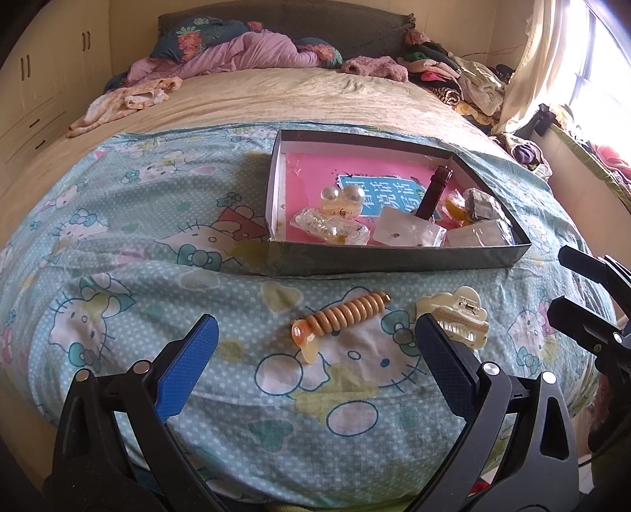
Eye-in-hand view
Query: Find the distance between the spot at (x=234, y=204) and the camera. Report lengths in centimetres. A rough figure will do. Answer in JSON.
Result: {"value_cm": 25}
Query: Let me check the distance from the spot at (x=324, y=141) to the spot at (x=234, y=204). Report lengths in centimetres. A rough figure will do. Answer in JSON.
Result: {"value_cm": 17}
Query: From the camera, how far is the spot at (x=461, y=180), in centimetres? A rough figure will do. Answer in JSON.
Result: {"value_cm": 34}
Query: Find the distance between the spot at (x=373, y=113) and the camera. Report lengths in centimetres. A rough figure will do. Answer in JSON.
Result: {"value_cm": 56}
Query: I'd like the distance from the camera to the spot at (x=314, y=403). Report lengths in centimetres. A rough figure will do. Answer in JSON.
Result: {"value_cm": 14}
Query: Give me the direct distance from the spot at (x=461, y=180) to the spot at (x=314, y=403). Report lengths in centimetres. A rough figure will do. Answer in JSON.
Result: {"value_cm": 39}
